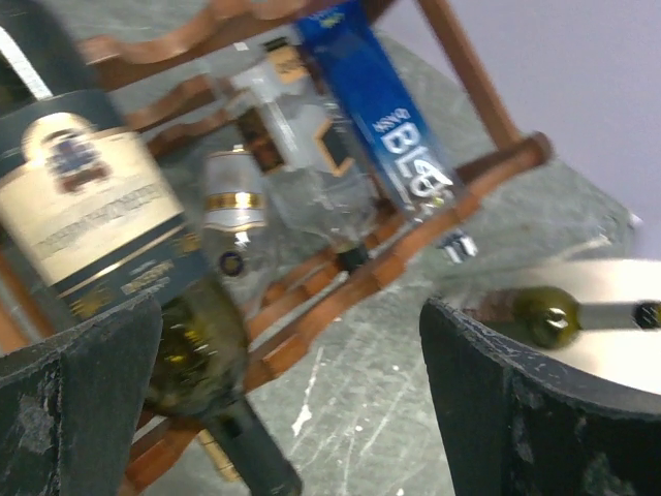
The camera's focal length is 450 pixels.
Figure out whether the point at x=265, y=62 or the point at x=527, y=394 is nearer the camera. The point at x=527, y=394
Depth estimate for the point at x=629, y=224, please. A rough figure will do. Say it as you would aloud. Ninety-five centimetres
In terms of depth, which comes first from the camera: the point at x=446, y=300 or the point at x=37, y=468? The point at x=37, y=468
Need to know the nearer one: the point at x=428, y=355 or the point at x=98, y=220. The point at x=428, y=355
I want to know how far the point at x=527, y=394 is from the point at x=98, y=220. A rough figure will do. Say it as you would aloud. Eighteen centimetres
